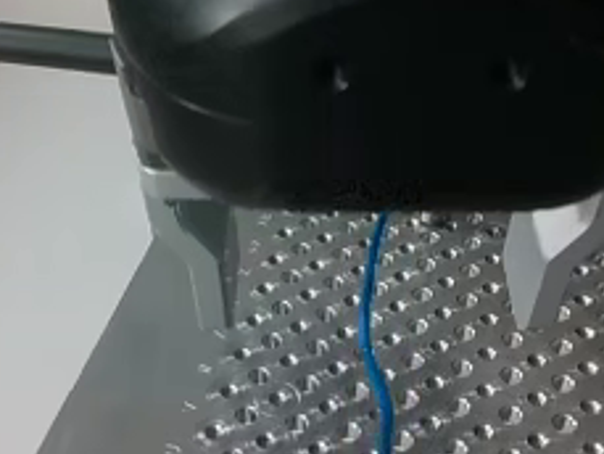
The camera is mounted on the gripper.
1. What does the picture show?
A black gripper with two grey fingers is above a metal surface covered in rows of holes, with a blue cable running across it.
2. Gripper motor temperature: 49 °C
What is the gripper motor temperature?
The gripper motor temperature is 49 °C.
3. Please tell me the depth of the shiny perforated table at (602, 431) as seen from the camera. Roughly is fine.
302 mm
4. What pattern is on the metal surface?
Rows of small round holes
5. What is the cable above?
The blue cable is above the metal surface.
